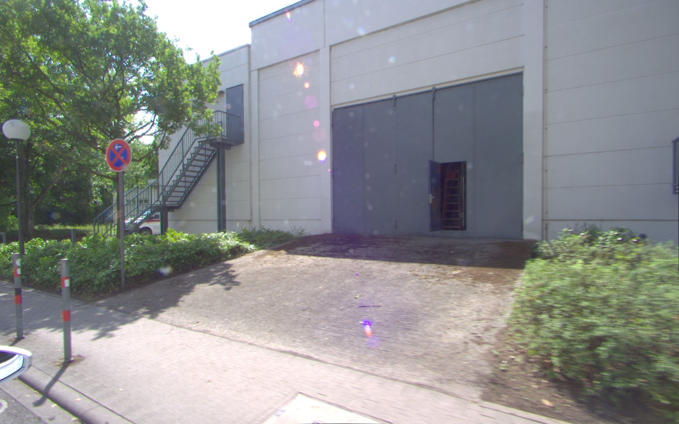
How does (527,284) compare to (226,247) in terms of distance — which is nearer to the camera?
(527,284)

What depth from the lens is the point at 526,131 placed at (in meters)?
8.71

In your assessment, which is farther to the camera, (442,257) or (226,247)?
(226,247)

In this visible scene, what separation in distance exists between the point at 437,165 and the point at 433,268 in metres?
4.12

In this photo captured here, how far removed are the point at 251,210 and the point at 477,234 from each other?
8.56 m

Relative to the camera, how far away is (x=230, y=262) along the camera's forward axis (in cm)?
825

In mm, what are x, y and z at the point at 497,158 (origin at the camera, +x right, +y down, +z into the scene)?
(4156, -1522, 9190)

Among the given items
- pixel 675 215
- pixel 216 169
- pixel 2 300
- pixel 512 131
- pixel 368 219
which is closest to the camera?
pixel 2 300

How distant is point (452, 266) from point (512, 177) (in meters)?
3.98

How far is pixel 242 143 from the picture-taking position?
14.0m

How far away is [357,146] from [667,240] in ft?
26.4

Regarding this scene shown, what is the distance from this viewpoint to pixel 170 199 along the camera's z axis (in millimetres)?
16679

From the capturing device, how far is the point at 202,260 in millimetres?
8047

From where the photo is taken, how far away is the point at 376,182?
1107 cm

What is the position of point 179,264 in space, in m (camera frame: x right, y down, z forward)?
(-3.50, 0.96, 7.55)

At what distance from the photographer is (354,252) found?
8324 mm

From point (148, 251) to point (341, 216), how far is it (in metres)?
5.98

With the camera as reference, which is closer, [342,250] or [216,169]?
[342,250]

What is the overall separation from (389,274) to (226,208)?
952 centimetres

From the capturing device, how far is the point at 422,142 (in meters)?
10.2

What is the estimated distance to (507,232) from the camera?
29.7 feet

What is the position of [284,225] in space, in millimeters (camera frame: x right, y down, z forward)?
(-2117, 252, 13170)

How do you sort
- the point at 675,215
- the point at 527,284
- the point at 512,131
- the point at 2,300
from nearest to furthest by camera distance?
the point at 527,284, the point at 2,300, the point at 675,215, the point at 512,131
